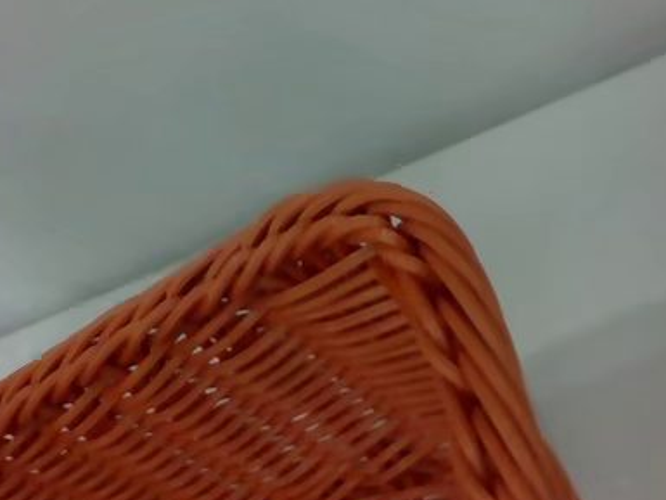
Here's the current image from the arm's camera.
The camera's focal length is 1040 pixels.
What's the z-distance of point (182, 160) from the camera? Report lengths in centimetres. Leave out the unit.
52.8
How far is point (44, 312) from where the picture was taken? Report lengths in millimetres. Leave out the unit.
664
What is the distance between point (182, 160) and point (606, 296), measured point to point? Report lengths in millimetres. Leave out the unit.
249
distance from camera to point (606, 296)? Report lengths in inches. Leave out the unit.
14.0
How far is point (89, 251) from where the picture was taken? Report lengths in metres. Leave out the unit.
0.606
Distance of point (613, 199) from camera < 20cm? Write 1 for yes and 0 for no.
0
